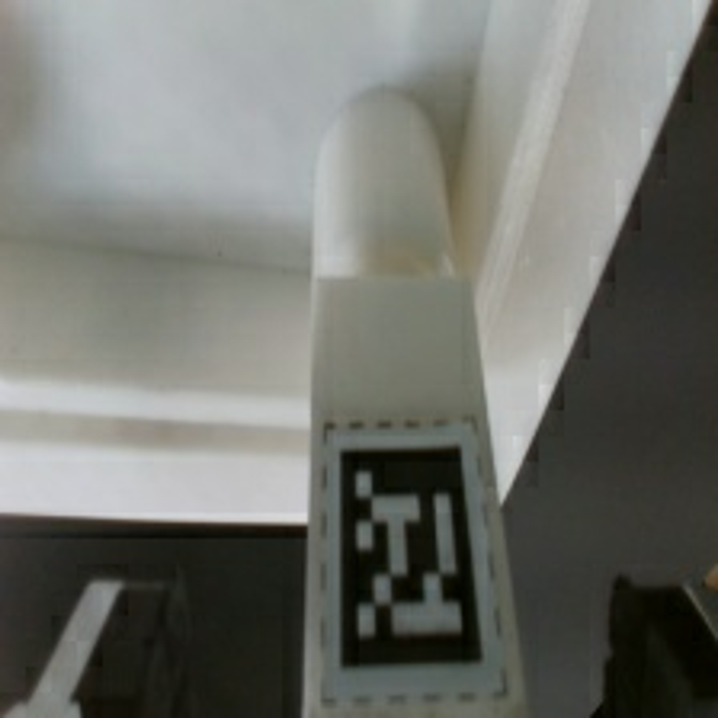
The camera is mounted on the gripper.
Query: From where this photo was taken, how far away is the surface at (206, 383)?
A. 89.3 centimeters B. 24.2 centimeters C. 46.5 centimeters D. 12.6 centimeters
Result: D
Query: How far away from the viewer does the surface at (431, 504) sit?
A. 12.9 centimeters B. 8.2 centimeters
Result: B
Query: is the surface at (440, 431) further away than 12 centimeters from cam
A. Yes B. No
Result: B
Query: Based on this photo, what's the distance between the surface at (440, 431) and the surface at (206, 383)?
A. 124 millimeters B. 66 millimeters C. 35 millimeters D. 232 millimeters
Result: B
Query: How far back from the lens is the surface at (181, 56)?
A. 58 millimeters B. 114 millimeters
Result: B
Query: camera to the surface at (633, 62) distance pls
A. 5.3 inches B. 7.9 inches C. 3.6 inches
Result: C
